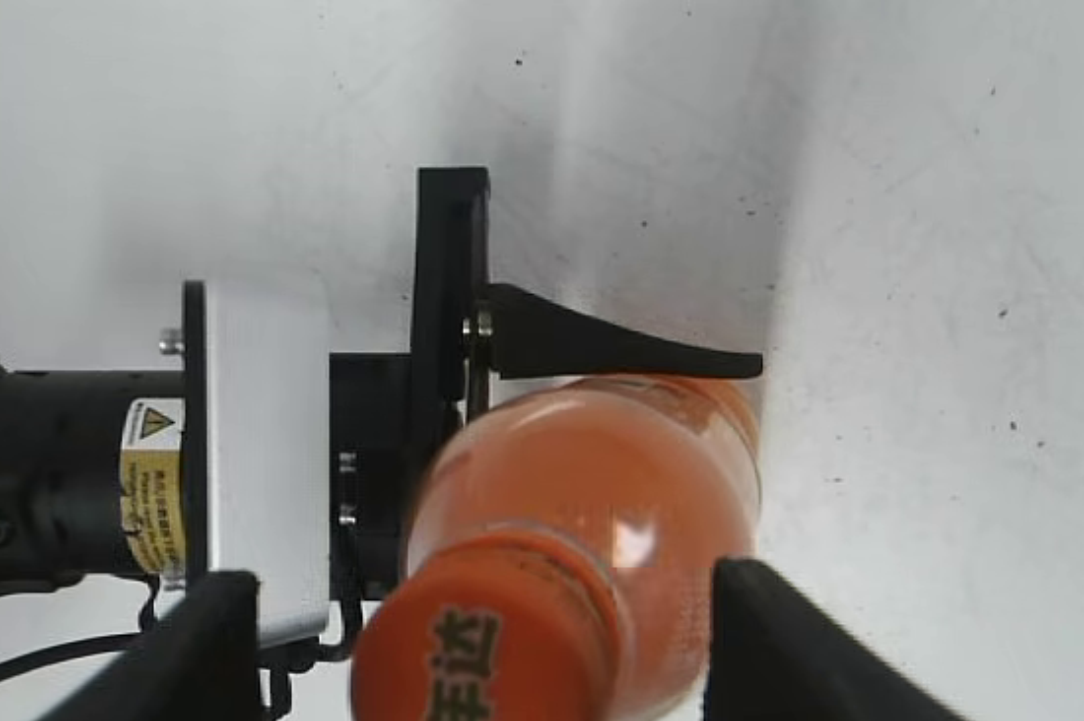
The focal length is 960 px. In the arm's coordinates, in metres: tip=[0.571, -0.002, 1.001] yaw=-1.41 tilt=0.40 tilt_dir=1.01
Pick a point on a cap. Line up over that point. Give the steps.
Cap: at (483, 700)
Spot straight below the gripper: (486, 639)
Gap right in the picture ≈ 0.004 m
Gap up in the picture ≈ -0.001 m
Picture right, in the arm's axes = (cos(yaw), sin(yaw)) = (cos(-1.41), sin(-1.41)) = (0.160, -0.987)
Picture up, in the arm's axes = (-sin(yaw), cos(yaw)) = (0.987, 0.160)
Move = gap right * picture right + gap up * picture up = 0.004 * (0.160, -0.987) + (-0.001) * (0.987, 0.160) = (0.000, -0.004) m
Goal = tip + move = (0.571, -0.002) + (0.000, -0.004) = (0.571, -0.006) m
Distance to move = sqrt(0.000^2 + (-0.004)^2) = 0.004 m
Lined up before moving (within 0.02 m)? 0.004 < 0.02, so yes
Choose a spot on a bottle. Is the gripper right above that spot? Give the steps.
Bottle: at (629, 503)
Spot straight below the gripper: (486, 639)
Gap right in the picture ≈ 0.013 m
Gap up in the picture ≈ 0.012 m
Picture right, in the arm's axes = (cos(yaw), sin(yaw)) = (cos(-1.41), sin(-1.41)) = (0.160, -0.987)
Picture up, in the arm's axes = (-sin(yaw), cos(yaw)) = (0.987, 0.160)
Move = gap right * picture right + gap up * picture up = 0.013 * (0.160, -0.987) + 0.012 * (0.987, 0.160) = (0.014, -0.011) m
Goal = tip + move = (0.571, -0.002) + (0.014, -0.011) = (0.585, -0.013) m
Distance to move = sqrt(0.014^2 + (-0.011)^2) = 0.018 m
Lined up (within 0.02 m)? 0.018 < 0.02, so yes
